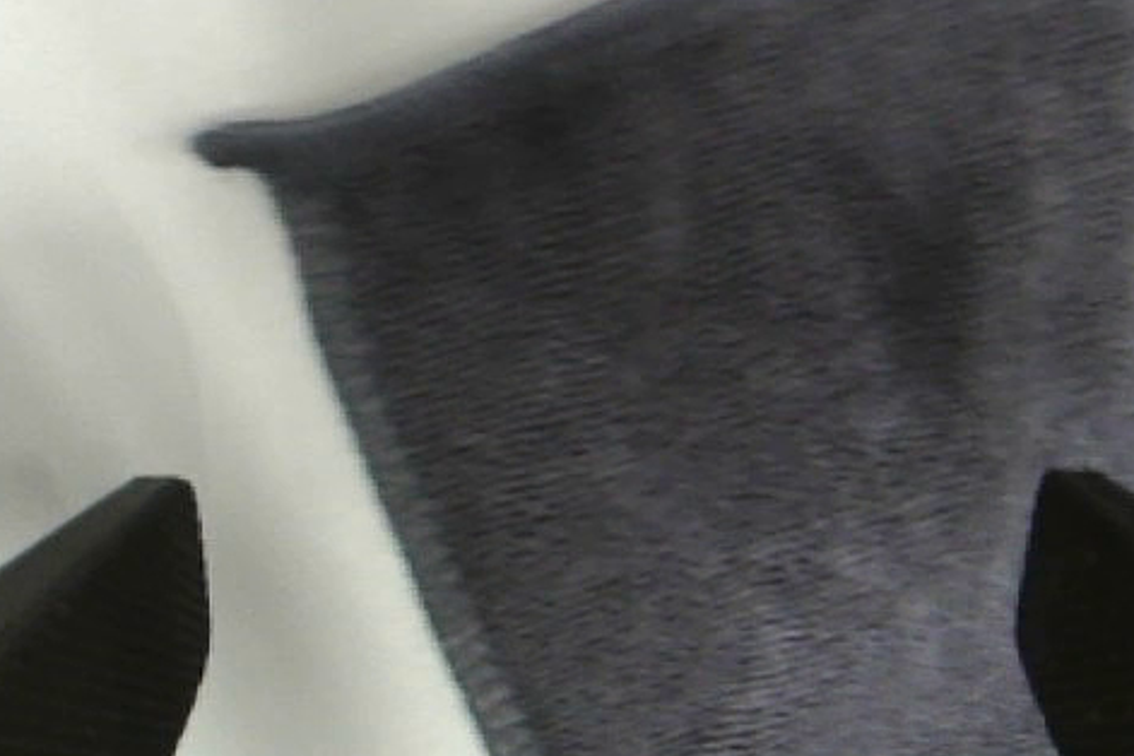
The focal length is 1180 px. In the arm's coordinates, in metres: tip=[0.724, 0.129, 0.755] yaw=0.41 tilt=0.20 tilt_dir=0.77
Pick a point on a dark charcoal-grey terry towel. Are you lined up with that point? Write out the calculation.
Dark charcoal-grey terry towel: at (725, 299)
Where the gripper would land: (576, 455)
Error right in the picture ≈ 0.018 m
Error up in the picture ≈ 0.018 m
Picture right, in the arm's axes = (cos(yaw), sin(yaw)) = (cos(0.41), sin(0.41)) = (0.917, 0.399)
Picture up, in the arm's axes = (-sin(yaw), cos(yaw)) = (-0.399, 0.917)
Move = error right × picture right + error up × picture up = 0.018 × (0.917, 0.399) + 0.018 × (-0.399, 0.917) = (0.009, 0.024) m
Goal = tip + move = (0.724, 0.129) + (0.009, 0.024) = (0.733, 0.153) m
Distance to move = √(0.009² + 0.024²) = 0.026 m
Lined up (within 0.02 m)? 0.026 ≥ 0.02, so no
